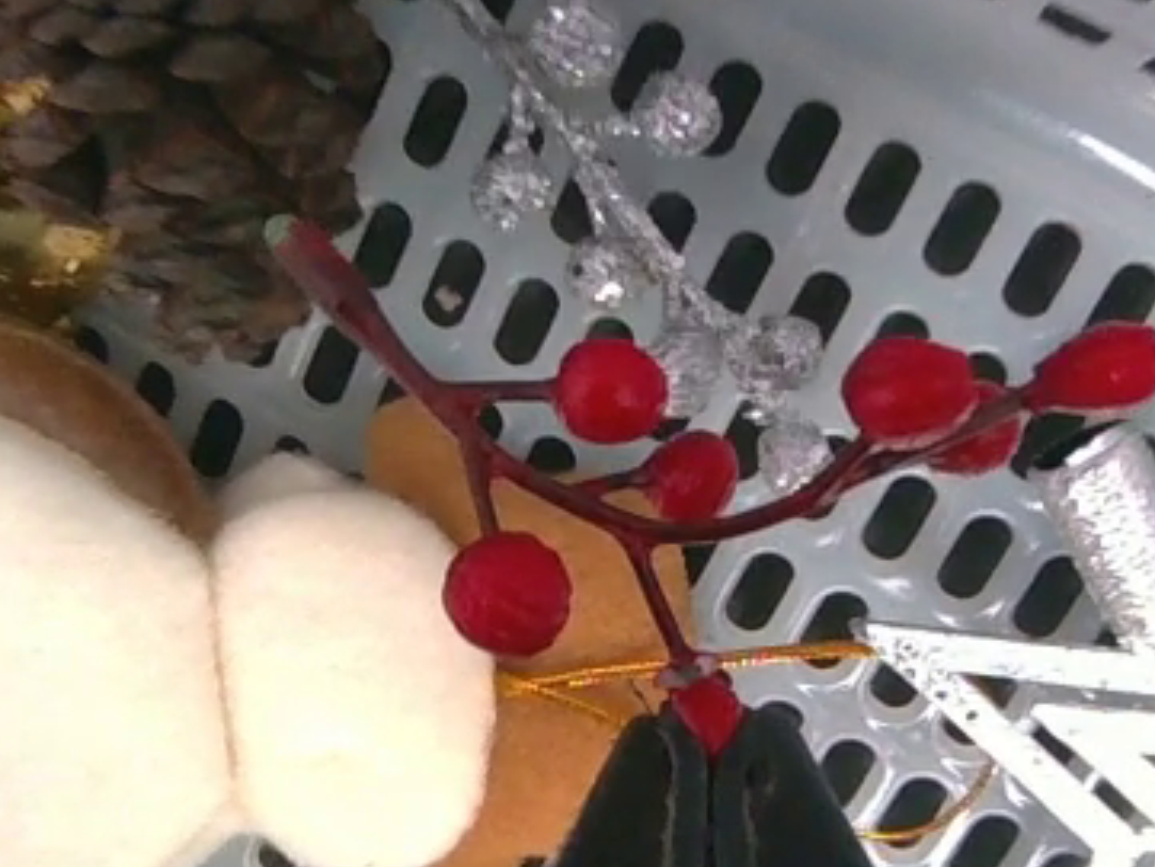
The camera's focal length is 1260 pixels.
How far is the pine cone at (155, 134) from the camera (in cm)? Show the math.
Real size ~ 3.6 cm
Edge pixels: (15, 187), (380, 50)
Apparent size = sqrt((380 - 15)**2 + (187 - 50)**2) = 390 px
Depth = focal length * real size / apparent size = 1260 * 3.6 / 390 = 11.6 cm
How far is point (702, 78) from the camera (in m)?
0.137
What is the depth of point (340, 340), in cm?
14.9
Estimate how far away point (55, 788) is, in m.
0.135
